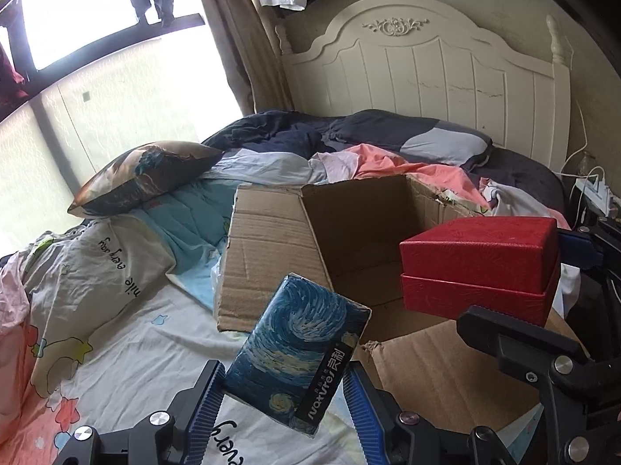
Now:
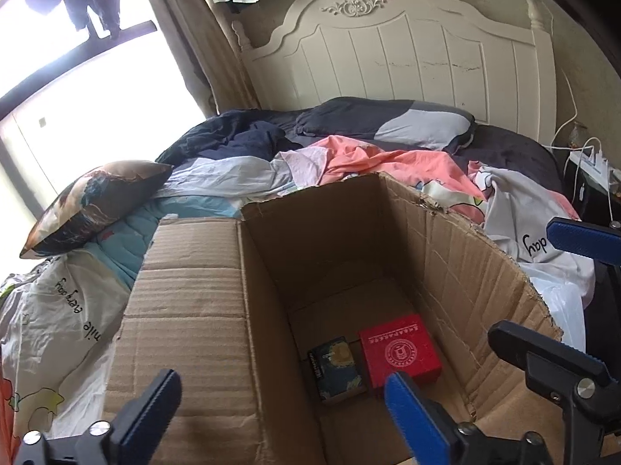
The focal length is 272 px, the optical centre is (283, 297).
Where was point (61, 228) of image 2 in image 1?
[113, 191]
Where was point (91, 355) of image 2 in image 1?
[128, 310]
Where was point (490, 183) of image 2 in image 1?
[494, 196]
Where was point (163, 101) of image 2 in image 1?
[204, 93]
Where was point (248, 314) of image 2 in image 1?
[319, 249]
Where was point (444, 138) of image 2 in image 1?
[463, 156]
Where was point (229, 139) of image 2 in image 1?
[271, 136]
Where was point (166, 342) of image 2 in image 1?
[266, 253]
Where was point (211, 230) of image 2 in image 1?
[281, 198]
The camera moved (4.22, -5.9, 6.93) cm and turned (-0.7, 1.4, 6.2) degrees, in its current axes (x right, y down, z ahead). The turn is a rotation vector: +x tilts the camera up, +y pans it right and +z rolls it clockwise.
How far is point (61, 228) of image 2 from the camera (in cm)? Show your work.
In image 1: (113, 191)
Lens distortion: too large to triangulate
Depth ~ 41.7 cm
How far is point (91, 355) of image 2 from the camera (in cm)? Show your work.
In image 1: (128, 310)
Lens distortion: too large to triangulate
Depth ~ 42.9 cm
